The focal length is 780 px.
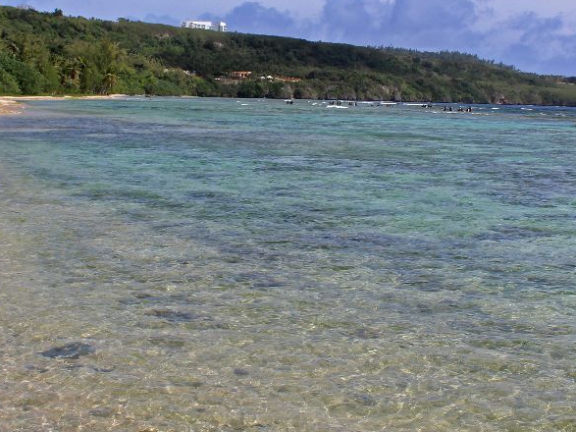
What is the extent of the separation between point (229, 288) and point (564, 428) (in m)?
4.42

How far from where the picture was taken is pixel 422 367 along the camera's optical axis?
6.52 metres

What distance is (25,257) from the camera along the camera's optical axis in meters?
10.2

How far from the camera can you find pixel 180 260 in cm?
1032

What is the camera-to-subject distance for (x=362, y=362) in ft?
21.7

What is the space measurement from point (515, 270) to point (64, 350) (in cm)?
599

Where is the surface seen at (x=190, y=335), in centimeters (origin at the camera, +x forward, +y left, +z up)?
(720, 89, -110)

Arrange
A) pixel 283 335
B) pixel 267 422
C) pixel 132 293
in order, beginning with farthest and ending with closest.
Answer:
pixel 132 293, pixel 283 335, pixel 267 422

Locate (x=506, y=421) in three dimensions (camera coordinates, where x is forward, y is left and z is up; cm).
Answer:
(553, -154, -144)

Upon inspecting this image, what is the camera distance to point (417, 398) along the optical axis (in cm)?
590

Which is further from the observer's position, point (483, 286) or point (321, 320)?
point (483, 286)

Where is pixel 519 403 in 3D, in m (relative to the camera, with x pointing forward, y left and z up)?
(5.84, -1.72, -1.39)

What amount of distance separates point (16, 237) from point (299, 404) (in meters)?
7.24

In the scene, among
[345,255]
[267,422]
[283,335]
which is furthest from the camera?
[345,255]

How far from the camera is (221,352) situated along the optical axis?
6754 millimetres

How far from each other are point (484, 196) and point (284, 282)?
32.1 ft

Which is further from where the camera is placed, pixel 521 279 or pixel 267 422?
pixel 521 279

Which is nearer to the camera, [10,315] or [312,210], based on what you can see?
[10,315]

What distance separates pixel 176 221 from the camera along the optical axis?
13.5 m

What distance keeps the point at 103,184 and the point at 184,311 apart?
11.4 m

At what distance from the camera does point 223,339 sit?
7.13 meters

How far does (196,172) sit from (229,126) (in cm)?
3251

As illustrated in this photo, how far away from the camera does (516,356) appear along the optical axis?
6845 millimetres
